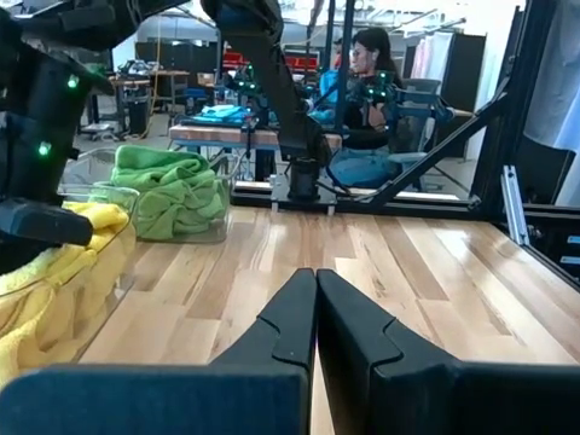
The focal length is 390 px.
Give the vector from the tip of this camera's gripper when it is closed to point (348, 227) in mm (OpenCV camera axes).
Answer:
(95, -2, 587)

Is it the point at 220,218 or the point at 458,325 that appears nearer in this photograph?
the point at 458,325

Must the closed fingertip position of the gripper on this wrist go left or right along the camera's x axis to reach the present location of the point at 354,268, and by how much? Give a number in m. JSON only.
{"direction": "right", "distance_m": 0.081}

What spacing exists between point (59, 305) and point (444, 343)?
35.8 cm

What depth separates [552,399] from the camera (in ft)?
0.118

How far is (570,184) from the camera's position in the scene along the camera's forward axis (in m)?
2.714

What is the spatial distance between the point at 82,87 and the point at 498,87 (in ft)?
2.299

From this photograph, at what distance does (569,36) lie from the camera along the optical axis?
2835 mm

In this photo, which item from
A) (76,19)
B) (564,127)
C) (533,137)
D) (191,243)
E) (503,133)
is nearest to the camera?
(76,19)

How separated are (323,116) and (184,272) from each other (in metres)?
1.537

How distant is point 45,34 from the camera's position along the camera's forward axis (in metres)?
0.282

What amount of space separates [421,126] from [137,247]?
183.0 centimetres

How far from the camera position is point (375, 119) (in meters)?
2.022

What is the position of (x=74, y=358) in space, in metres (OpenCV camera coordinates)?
(-0.193, 0.126, 0.342)

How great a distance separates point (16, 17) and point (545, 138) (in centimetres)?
359.0

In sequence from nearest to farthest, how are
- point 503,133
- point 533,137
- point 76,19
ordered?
point 76,19
point 503,133
point 533,137

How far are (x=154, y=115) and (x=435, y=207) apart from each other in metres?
4.598

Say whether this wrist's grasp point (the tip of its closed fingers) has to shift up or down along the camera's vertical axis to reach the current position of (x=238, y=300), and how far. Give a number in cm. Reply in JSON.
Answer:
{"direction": "down", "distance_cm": 7.6}

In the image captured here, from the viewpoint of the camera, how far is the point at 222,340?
0.383 metres

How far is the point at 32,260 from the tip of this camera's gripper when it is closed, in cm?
28.2

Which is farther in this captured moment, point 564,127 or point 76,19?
point 564,127

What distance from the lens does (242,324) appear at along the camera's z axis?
16.09 inches

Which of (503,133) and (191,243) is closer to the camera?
(191,243)

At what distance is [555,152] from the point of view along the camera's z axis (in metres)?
2.884

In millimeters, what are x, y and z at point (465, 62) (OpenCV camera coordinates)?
(1889, -1671, 4235)

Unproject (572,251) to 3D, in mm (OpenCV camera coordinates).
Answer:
(557, 68, 776)

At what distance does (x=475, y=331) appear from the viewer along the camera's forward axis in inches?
16.56
